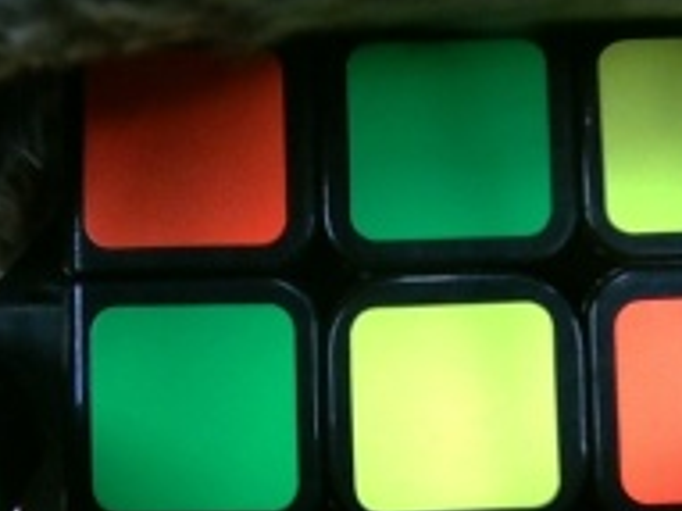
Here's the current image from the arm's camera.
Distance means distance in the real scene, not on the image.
Q1. For the log: distance between the spot at column 183, row 366 and the spot at column 98, row 173?
A1. 19 millimetres.

Q2. what depth is the spot at column 244, row 427 at
A2. 69 millimetres.

Q3. Roughly how far is the spot at column 244, row 427 from the spot at column 369, row 126 in the actual scene?
A3. 29 millimetres.

Q4. What depth would a depth sensor at the camera report for the spot at column 658, row 162?
A4. 70 millimetres.

Q5. Find the distance between the spot at column 369, row 126 and the camera.
A5. 71 millimetres.

Q6. Checking: how far is the spot at column 605, row 405 from my camera right now?
A6. 68 millimetres.

Q7. distance from camera to the spot at column 183, row 366?
A7. 69 millimetres.

Q8. From where this photo was taken, how far away is the spot at column 137, row 452?
A8. 69 millimetres.

